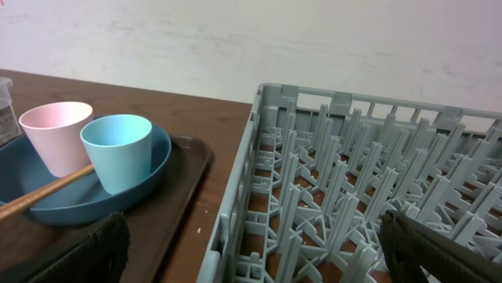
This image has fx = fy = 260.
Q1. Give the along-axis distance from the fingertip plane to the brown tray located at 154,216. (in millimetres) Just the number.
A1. 166

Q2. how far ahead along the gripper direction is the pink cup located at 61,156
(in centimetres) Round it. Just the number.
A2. 20

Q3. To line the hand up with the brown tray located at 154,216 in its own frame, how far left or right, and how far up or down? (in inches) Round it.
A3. left by 4, down by 5

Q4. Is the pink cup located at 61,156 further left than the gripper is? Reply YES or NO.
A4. YES

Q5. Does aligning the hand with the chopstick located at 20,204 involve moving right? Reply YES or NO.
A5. NO

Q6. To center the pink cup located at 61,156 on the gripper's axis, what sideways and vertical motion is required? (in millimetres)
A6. left by 231, down by 75

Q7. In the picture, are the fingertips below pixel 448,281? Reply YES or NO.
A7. NO

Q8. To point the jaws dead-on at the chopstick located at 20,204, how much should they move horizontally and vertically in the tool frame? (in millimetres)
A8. left by 208, down by 77

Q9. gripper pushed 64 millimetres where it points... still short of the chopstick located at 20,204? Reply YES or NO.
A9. YES

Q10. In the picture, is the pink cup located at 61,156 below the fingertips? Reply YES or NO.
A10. NO

